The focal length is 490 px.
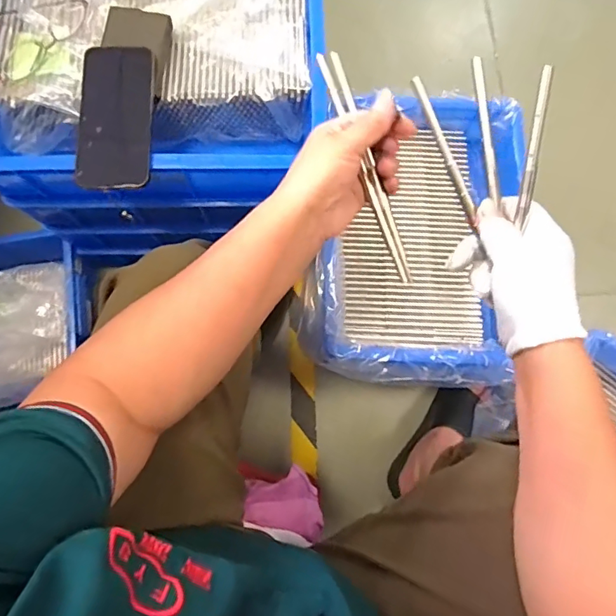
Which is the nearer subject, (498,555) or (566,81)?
(498,555)

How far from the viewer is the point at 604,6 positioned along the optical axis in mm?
1015

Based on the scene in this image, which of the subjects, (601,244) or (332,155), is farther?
(601,244)

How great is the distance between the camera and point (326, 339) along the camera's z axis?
0.68 m

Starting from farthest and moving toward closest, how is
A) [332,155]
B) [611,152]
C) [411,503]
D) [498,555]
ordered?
[611,152]
[411,503]
[498,555]
[332,155]

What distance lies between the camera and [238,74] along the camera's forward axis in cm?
53.6

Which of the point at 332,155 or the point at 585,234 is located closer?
the point at 332,155

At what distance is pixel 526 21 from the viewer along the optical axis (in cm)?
104.7

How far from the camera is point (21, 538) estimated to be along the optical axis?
0.828 ft

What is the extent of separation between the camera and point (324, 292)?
0.68m

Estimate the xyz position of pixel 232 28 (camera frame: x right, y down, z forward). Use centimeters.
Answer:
(-9.3, -34.0, 54.6)

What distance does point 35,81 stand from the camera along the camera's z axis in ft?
1.71

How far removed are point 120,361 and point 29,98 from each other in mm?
367

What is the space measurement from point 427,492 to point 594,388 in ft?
0.69

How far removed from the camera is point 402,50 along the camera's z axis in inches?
39.76

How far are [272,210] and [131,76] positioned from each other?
270 millimetres

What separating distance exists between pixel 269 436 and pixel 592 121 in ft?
2.77

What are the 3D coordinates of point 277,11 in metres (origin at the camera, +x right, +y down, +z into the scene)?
(-0.039, -0.360, 0.548)

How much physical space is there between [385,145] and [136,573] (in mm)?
347

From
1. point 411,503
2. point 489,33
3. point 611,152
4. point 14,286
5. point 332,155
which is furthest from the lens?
point 489,33

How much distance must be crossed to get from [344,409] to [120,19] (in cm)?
71.8

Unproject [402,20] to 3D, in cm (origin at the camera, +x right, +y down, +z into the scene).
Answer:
(20.2, -63.2, 101.2)

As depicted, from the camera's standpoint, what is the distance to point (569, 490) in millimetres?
352
